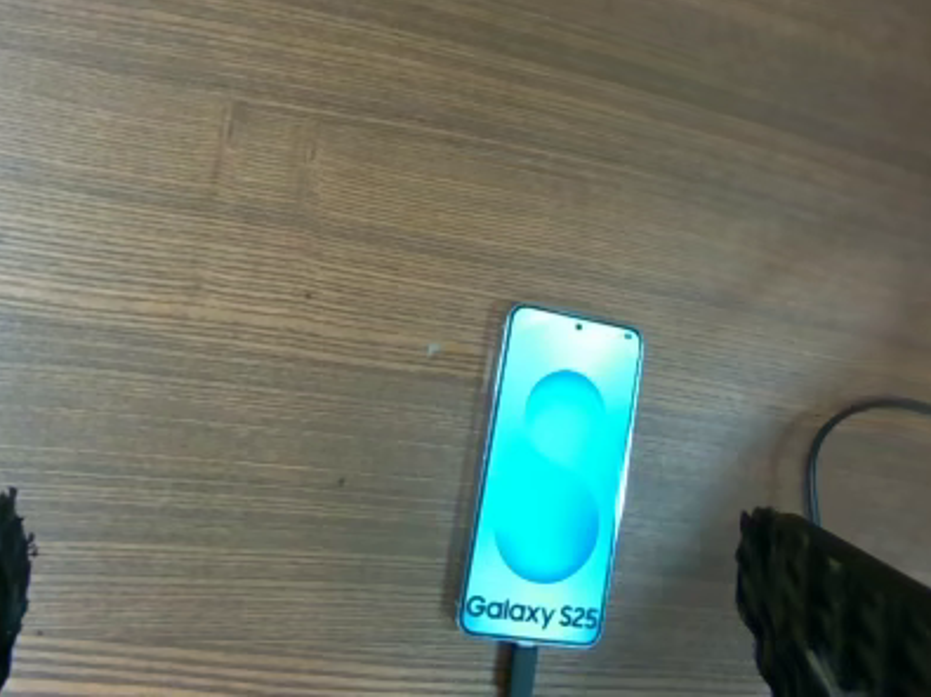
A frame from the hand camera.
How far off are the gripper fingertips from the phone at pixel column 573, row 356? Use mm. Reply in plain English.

Measured from the fingertips, the phone is 268mm away.

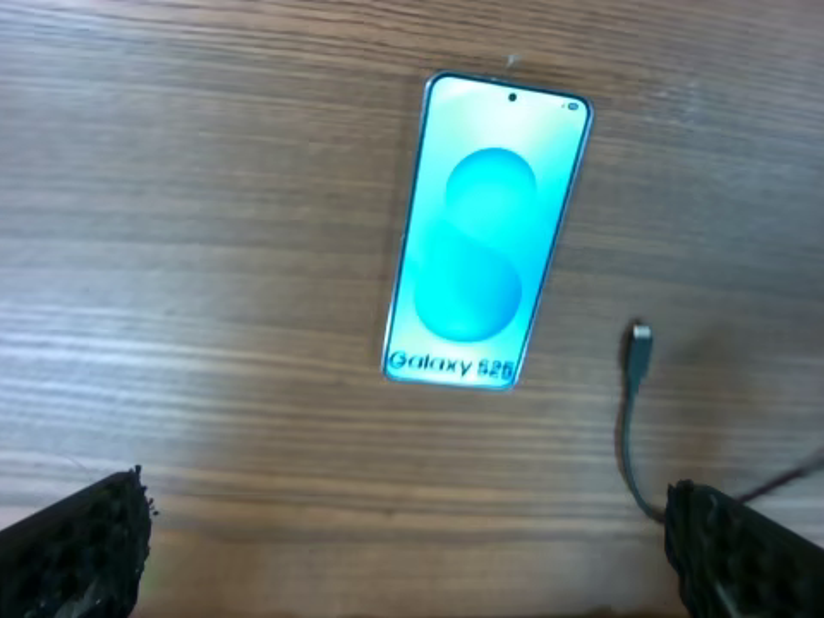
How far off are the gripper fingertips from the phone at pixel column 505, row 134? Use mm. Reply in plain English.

Measured from the fingertips, the phone is 177mm away.

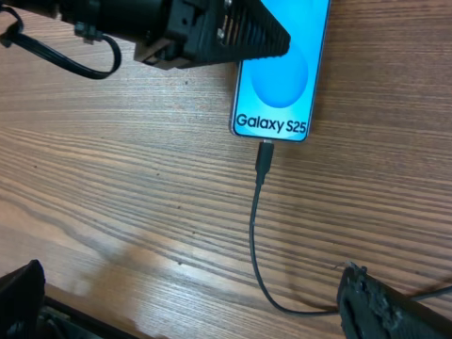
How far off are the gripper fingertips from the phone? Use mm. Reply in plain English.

Measured from the fingertips, the phone is 180mm away.

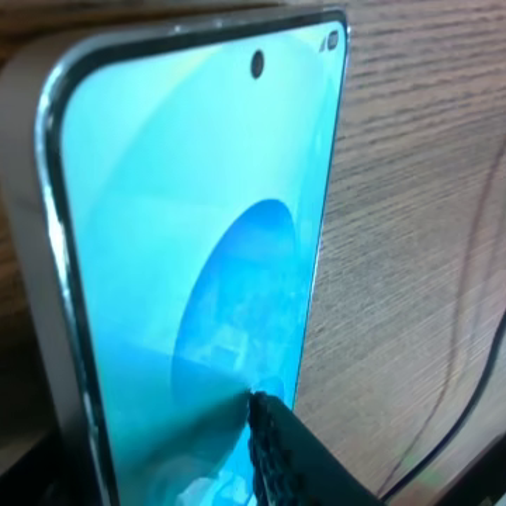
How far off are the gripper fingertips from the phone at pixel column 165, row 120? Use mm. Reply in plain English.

Measured from the fingertips, the phone is 62mm away.

